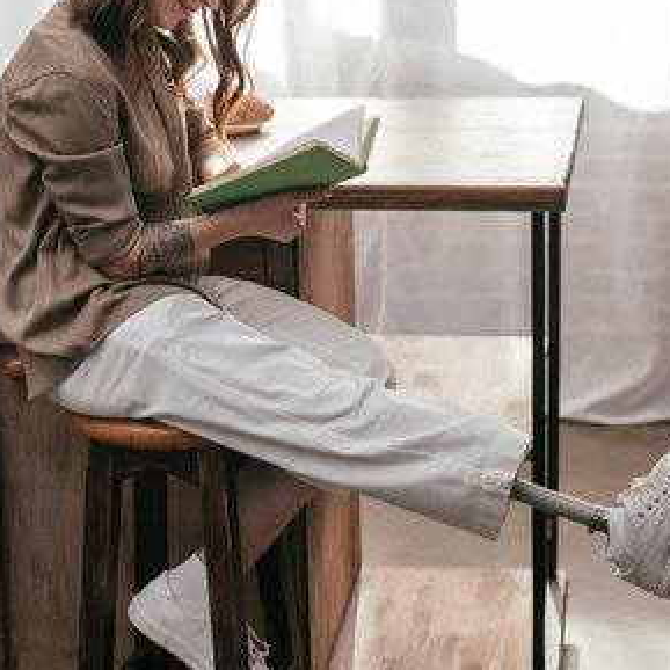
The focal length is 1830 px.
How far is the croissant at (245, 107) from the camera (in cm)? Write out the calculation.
Endpoints: (224, 117), (273, 110)
True span: about 8.9 cm
Apparent span = sqrt((273 - 224)^2 + (117 - 110)^2) = 49 px
Depth = focal length * true span / apparent span = 1830 * 8.9 / 49 = 332.4 cm
